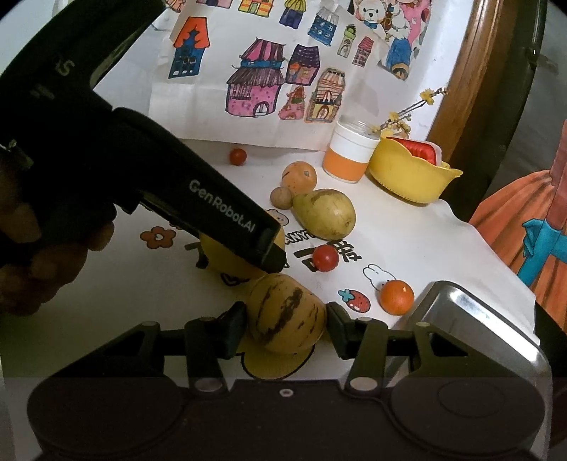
**Suppose the length of the orange-and-white jar minus the length of the egg-shaped tan melon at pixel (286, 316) came out above zero. Must something have gone wrong?
A) no B) yes**
A) no

**At the same distance, could all of the egg-shaped tan melon be captured in a frame sized to just contain the orange-and-white jar?
A) yes B) no**
A) yes

**If a point cloud filter discards everything nearer than a cutoff distance, which of the egg-shaped tan melon or the orange-and-white jar could survive while the other is cut?
A) the orange-and-white jar B) the egg-shaped tan melon**
A) the orange-and-white jar

